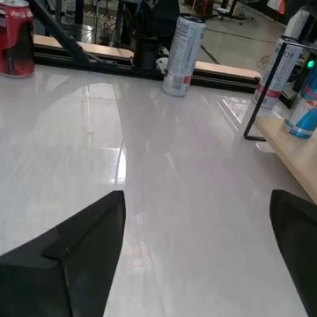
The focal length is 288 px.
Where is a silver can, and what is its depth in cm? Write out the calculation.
Position in the image: (182, 54)
Endpoints: (170, 51), (197, 59)
Span in the image = √((197 - 170)² + (59 - 51)²) = 28 px
Real span ≈ 5.7 cm
Depth = focal length · real span / span in the image = 288 · 5.7 / 28 = 58.6 cm
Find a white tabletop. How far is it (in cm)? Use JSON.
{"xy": [114, 167], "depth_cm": 39.0}
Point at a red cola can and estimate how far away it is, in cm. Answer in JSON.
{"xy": [12, 38], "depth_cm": 47.7}
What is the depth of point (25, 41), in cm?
49.4
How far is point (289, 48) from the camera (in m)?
0.532
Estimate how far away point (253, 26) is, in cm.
510.0
